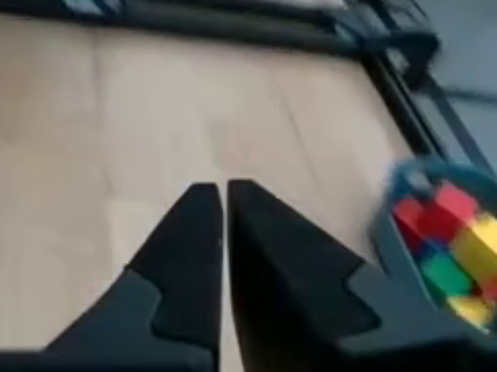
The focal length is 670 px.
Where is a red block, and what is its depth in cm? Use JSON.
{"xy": [453, 211], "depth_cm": 47.8}
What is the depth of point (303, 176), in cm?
55.7
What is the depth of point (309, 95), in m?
0.645
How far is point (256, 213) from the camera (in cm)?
9.3
